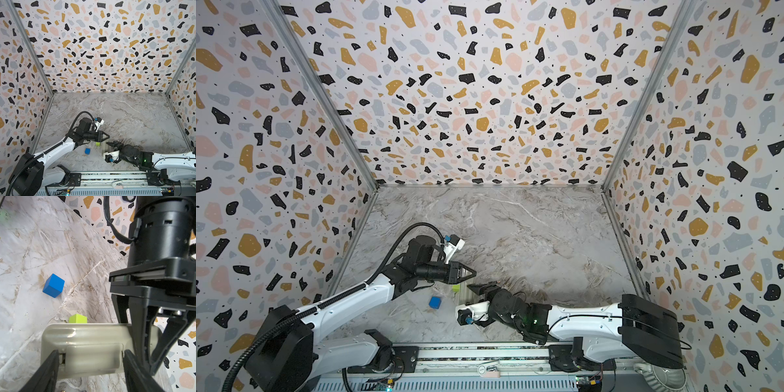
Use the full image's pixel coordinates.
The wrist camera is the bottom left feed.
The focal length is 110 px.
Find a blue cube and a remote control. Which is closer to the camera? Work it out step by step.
Blue cube: pixel (53, 285), depth ≈ 21.5 cm
Remote control: pixel (86, 337), depth ≈ 10.3 cm
Comparison: 10.3 < 21.5
Answer: remote control
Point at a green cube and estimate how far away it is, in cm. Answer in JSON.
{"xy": [78, 318], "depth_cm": 22.8}
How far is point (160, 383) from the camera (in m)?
0.43
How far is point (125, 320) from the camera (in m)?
0.13
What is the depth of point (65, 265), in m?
0.30
